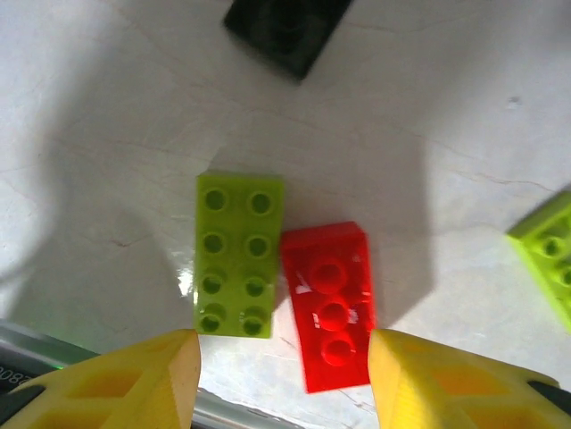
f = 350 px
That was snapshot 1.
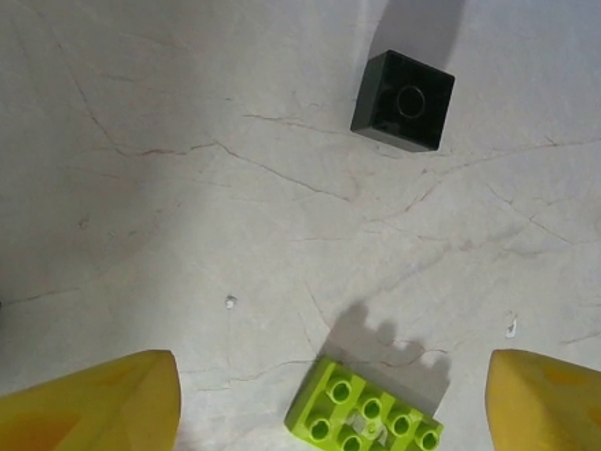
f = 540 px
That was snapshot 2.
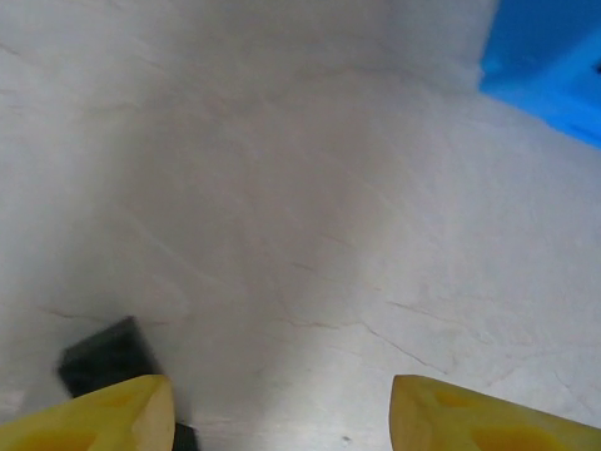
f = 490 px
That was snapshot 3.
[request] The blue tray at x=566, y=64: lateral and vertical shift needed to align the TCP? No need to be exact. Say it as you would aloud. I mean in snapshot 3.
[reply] Ten centimetres to the right, then five centimetres up
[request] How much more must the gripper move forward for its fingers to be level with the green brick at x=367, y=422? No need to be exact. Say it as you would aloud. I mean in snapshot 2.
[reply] Eight centimetres
